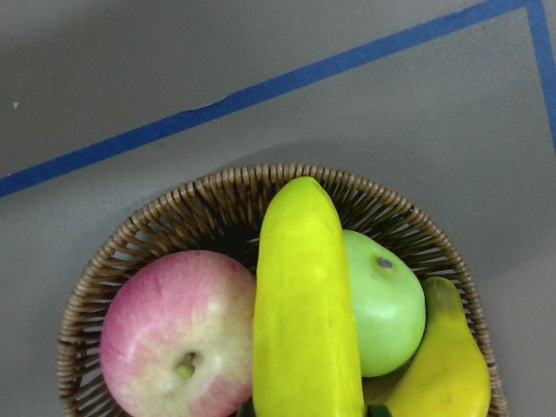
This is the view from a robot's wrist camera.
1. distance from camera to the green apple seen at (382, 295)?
18.2 cm
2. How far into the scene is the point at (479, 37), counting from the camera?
22.7 cm
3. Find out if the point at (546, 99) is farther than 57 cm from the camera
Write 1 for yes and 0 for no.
0
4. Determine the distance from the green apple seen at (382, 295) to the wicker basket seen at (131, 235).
12.4 cm
